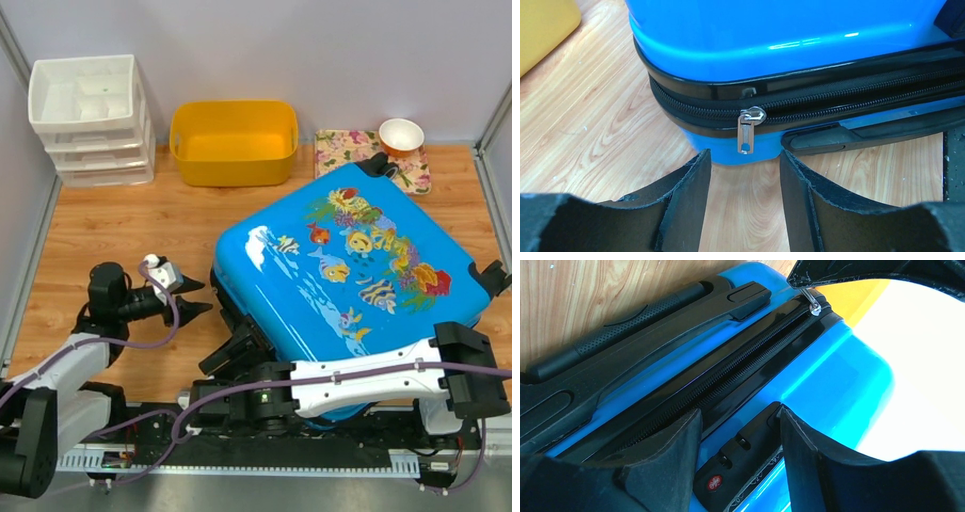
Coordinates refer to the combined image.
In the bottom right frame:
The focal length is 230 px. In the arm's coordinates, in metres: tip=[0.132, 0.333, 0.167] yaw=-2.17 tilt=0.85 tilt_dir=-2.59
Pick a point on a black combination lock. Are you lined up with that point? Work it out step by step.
Black combination lock: at (741, 465)
Where the gripper would land if lowered vertically: (660, 345)
Offset right in the picture ≈ -0.020 m (measured parallel to the ground, though from here the point appears right of the landing spot)
Offset up in the picture ≈ -0.006 m
Picture right, in the arm's axes = (cos(yaw), sin(yaw)) = (cos(-2.17), sin(-2.17)) = (-0.564, -0.826)
Picture up, in the arm's axes = (-sin(yaw), cos(yaw)) = (0.826, -0.564)
Move = offset right × picture right + offset up × picture up = -0.020 × (-0.564, -0.826) + (-0.006) × (0.826, -0.564) = (0.006, 0.020) m
Target = tip + move = (0.132, 0.333) + (0.006, 0.020) = (0.138, 0.353) m
Length of the move = √(0.006² + 0.020²) = 0.021 m
Lined up (within 0.02 m)? 0.021 ≥ 0.02, so no
